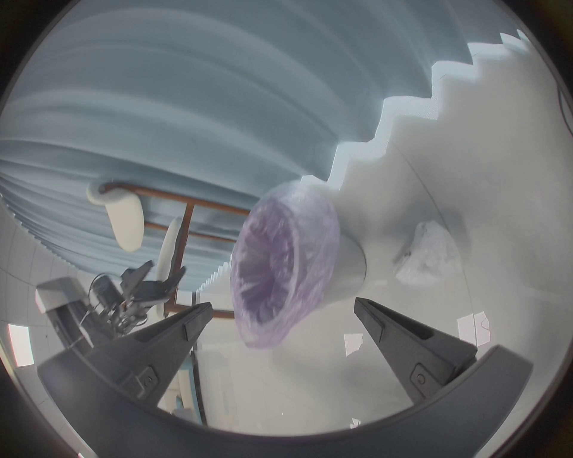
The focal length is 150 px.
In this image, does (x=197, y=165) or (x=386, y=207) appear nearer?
(x=386, y=207)

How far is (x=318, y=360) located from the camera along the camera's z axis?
1.225ft

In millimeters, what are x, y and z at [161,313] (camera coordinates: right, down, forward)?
(-341, 231, 323)

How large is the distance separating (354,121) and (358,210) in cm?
23.0

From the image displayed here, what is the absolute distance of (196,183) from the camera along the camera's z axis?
1.635ft

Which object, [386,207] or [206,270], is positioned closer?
[386,207]

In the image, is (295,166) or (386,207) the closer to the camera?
(386,207)

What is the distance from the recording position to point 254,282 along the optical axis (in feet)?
1.103

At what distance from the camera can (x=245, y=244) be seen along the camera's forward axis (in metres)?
0.365

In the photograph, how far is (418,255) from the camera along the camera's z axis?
21.9 centimetres

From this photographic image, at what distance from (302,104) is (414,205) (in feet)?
1.162

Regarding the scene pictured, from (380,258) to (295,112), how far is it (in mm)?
428

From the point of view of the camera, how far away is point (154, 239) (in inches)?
28.71

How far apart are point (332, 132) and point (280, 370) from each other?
0.866 metres

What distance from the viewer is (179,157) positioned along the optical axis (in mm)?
379

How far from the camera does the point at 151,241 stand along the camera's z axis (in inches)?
28.87

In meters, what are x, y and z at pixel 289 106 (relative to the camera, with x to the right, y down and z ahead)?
(0.010, -0.320, 0.340)

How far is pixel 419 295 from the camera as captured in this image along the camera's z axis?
0.781 feet

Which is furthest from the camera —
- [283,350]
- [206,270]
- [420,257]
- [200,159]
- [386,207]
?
[206,270]

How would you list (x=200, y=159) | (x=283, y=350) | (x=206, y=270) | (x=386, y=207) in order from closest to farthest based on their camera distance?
(x=386, y=207) < (x=200, y=159) < (x=283, y=350) < (x=206, y=270)

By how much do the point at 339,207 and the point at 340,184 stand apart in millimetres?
77

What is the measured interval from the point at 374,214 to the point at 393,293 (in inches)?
7.57

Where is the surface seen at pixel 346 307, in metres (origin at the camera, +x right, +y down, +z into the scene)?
(0.159, 0.204, 0.362)
